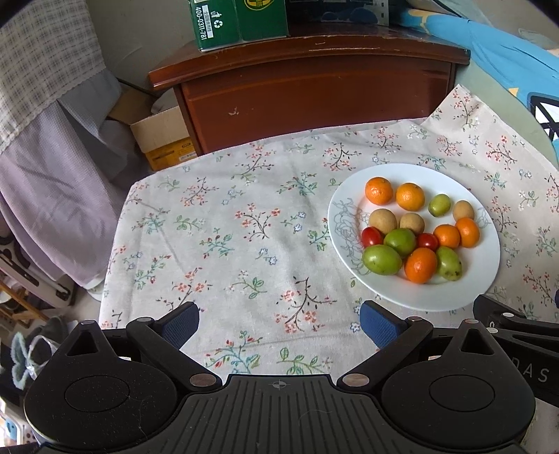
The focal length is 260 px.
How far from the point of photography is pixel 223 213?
0.314 m

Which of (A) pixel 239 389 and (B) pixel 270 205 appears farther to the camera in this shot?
(B) pixel 270 205

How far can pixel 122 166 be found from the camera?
458 millimetres

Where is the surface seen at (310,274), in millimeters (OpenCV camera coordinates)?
(29, 31, 249)

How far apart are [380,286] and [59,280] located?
0.871 metres

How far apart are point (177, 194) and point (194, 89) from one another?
0.151 metres

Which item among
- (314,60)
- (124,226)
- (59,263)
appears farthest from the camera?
(59,263)

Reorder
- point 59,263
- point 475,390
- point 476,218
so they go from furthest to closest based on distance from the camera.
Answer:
point 59,263, point 476,218, point 475,390

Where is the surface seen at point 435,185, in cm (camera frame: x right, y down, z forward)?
(19.9, -7.2, 28.9)

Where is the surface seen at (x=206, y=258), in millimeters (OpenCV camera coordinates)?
(-80, 18, 276)

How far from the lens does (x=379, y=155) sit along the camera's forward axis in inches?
13.20

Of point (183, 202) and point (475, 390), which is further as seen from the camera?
point (183, 202)

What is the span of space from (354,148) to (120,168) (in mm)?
453

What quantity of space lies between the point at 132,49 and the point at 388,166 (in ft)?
2.371

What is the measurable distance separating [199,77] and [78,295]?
769 mm

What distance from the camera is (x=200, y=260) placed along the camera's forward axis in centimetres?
27.5

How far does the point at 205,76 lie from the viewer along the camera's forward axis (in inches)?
11.11

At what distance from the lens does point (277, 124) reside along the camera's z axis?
0.365m

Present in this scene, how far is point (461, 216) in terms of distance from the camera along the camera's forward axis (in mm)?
239

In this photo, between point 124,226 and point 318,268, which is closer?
point 318,268

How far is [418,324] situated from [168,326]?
0.351 ft

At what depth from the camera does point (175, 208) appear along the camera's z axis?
332 mm

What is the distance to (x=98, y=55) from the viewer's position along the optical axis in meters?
0.353
